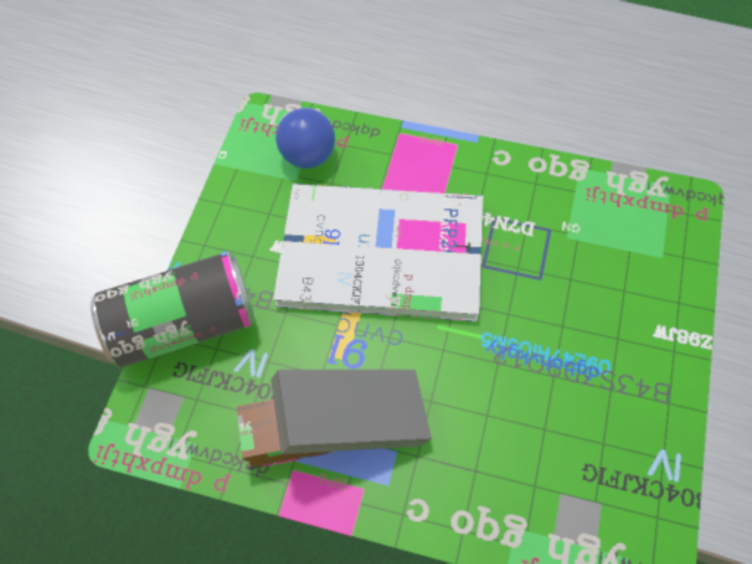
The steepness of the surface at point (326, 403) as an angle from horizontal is 27°.
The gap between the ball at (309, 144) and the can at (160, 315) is 11.6 cm.
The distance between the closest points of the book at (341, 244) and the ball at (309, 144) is 1.8 cm.
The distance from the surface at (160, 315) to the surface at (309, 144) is 21.1 cm.
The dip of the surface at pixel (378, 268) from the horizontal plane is 0°.
